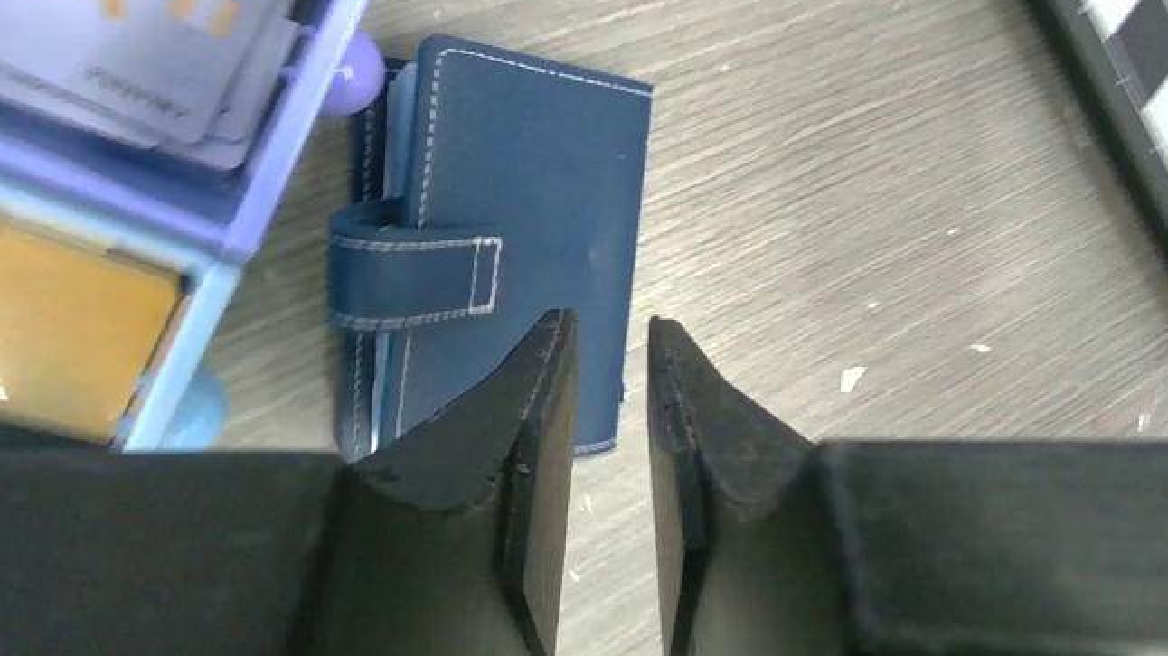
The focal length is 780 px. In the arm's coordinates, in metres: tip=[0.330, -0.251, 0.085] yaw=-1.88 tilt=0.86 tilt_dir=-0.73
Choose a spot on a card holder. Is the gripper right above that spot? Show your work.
Card holder: pixel (490, 253)
Going straight down, the gripper lands at: (524, 291)
Error right in the image ≈ -0.010 m
Error up in the image ≈ 0.011 m
Image right, in the arm's axes = (cos(yaw), sin(yaw)) = (cos(-1.88), sin(-1.88)) = (-0.304, -0.953)
Image up, in the arm's axes = (-sin(yaw), cos(yaw)) = (0.953, -0.304)
Move = error right * image right + error up * image up = -0.010 * (-0.304, -0.953) + 0.011 * (0.953, -0.304) = (0.014, 0.006) m
Goal = tip + move = (0.330, -0.251) + (0.014, 0.006) = (0.344, -0.245) m
Length of the move = sqrt(0.014^2 + 0.006^2) = 0.015 m
Lined up (within 0.02 m)? 0.015 < 0.02, so yes
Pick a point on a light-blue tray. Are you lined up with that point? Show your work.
Light-blue tray: pixel (244, 224)
Going straight down, the gripper lands at: (524, 291)
Error right in the image ≈ -0.062 m
Error up in the image ≈ 0.022 m
Image right, in the arm's axes = (cos(yaw), sin(yaw)) = (cos(-1.88), sin(-1.88)) = (-0.304, -0.953)
Image up, in the arm's axes = (-sin(yaw), cos(yaw)) = (0.953, -0.304)
Move = error right * image right + error up * image up = -0.062 * (-0.304, -0.953) + 0.022 * (0.953, -0.304) = (0.040, 0.052) m
Goal = tip + move = (0.330, -0.251) + (0.040, 0.052) = (0.370, -0.199) m
Length of the move = sqrt(0.040^2 + 0.052^2) = 0.066 m
Lined up (within 0.02 m)? 0.066 >= 0.02, so no
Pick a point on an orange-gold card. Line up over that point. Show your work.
Orange-gold card: pixel (26, 324)
Going straight down, the gripper lands at: (524, 291)
Error right in the image ≈ -0.102 m
Error up in the image ≈ -0.001 m
Image right, in the arm's axes = (cos(yaw), sin(yaw)) = (cos(-1.88), sin(-1.88)) = (-0.304, -0.953)
Image up, in the arm's axes = (-sin(yaw), cos(yaw)) = (0.953, -0.304)
Move = error right * image right + error up * image up = -0.102 * (-0.304, -0.953) + (-0.001) * (0.953, -0.304) = (0.030, 0.098) m
Goal = tip + move = (0.330, -0.251) + (0.030, 0.098) = (0.360, -0.153) m
Length of the move = sqrt(0.030^2 + 0.098^2) = 0.102 m
Lined up already (within 0.02 m)? 0.102 >= 0.02, so no
